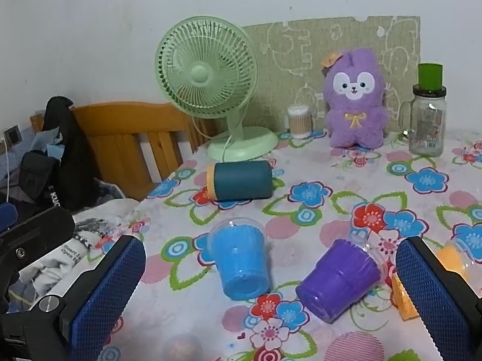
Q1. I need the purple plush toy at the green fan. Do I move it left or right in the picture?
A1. left

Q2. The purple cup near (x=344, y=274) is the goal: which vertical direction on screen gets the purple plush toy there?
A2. down

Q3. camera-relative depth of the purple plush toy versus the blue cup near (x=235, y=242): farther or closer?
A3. farther

